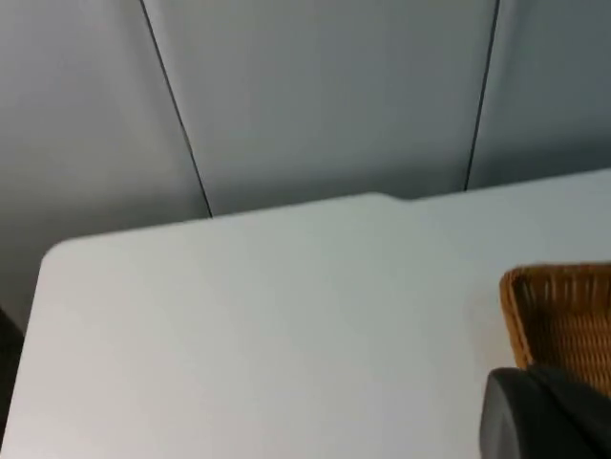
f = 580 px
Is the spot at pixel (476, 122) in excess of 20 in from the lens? Yes.
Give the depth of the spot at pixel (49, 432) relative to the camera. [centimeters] About 65.9 cm.
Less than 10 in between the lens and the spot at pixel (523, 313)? No.
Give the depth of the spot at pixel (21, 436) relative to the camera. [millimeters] The camera is 660 mm from the spot at pixel (21, 436).
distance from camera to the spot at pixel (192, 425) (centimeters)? 64.6 cm from the camera.
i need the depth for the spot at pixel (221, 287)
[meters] That's 0.772 m.
